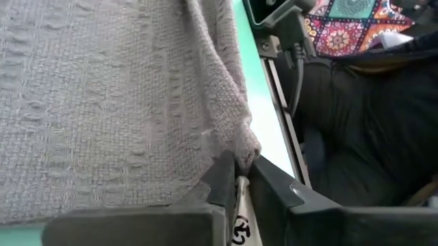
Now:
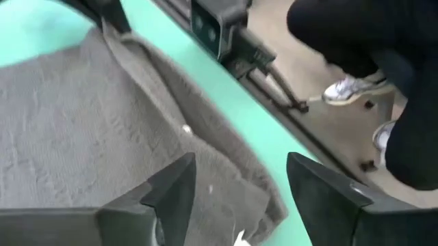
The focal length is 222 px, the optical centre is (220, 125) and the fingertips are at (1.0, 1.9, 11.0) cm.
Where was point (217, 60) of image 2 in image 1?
[253, 27]
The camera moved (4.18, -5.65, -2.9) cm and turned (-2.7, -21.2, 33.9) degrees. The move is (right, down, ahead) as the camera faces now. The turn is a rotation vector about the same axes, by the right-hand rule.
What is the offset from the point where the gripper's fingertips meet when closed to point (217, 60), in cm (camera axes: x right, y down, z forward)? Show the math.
In image 1: (253, 27)
Lens distortion: small
With the camera's turn undone = (253, 27) rotated by (2.7, 21.2, -33.9) degrees = (268, -20)
Disparity in y = -20 − 60 = -80 px
Pixels from centre = -20 − 125 = -145 px
Depth = (focal length × move down − pixels from centre × move ahead) ÷ disparity = (222 × (-5.65) − (-145) × (-2.9)) ÷ (-80) = (-1254.3 − 420.5) ÷ (-80) = -1674.8 ÷ (-80) = 20.9 cm
Right of the camera = (x − centre x) × depth ÷ focal length = (217 − 220) × 20.9 ÷ 222 = -0.3 cm
Down from the camera = (y − centre y) × depth ÷ focal length = (60 − 125) × 20.9 ÷ 222 = -6.1 cm
From the fingertips = (right, down, depth) − fingertips = (-0.3, -6.1, 20.9) − (1.0, 1.9, 11.0) = (-1.3, -8.0, 9.9) cm
If I closed now, would that point be between the fingertips? no
